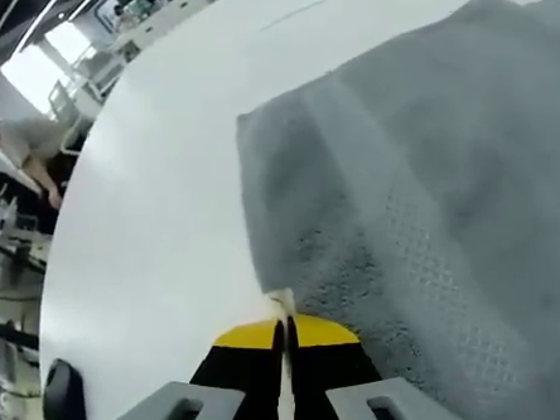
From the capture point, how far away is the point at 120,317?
7.04 inches

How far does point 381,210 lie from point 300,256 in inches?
1.91

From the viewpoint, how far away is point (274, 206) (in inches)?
6.39

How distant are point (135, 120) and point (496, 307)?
18.63 inches

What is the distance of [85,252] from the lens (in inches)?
10.01

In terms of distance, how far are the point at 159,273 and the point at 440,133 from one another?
0.21m

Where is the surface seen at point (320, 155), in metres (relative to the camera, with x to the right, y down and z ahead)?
(0.026, -0.034, 0.165)

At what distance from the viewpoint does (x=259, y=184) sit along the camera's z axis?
0.582ft

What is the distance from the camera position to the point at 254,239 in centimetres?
15.9

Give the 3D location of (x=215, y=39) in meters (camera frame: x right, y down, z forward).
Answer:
(-0.119, -0.310, 0.409)

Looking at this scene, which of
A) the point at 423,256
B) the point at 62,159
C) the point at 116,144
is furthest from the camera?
the point at 62,159

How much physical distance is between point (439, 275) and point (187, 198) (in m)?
0.18

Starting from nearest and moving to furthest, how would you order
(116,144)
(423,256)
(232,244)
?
(423,256)
(232,244)
(116,144)

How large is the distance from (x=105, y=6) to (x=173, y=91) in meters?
6.35

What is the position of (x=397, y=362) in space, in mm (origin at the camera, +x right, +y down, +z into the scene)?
(50, 65, 93)

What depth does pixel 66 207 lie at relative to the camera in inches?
14.47

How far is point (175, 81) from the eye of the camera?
14.67 inches

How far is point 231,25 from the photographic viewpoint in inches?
16.53

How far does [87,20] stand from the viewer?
3.59 m

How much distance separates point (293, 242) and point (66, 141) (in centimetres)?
172.2

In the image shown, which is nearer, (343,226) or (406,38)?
(343,226)

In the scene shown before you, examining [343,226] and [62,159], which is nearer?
[343,226]

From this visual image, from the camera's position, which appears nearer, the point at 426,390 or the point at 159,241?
the point at 426,390
